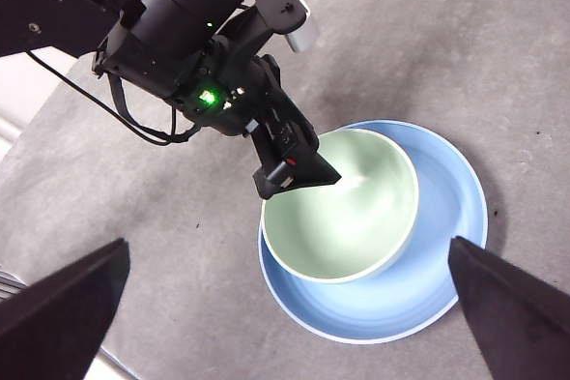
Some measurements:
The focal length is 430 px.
How far do the fingertips need to slide left or right to match up with the green bowl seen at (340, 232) in centimetres? Just the number. Count right as positive.
Answer:
4.7
Along the approach direction, how far is the green bowl past the fingertips in centimetres? Just the number.
Answer:
23.7
Could you tell me the side and height adjustment to line the gripper up with the blue plate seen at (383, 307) in centimetres? Just the number. Count right and up as positive.
Answer:
(7.4, -17.3)
Going 38 cm along the direction the fingers point: short of the blue plate still? Return a boolean.
Answer:
false
